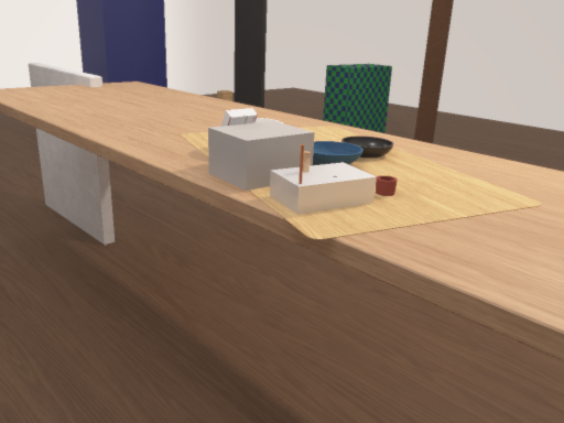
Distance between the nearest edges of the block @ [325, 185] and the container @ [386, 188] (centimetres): 3 cm
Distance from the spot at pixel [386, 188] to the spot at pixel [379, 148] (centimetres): 22 cm
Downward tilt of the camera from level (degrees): 20 degrees
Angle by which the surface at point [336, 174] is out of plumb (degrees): 90 degrees
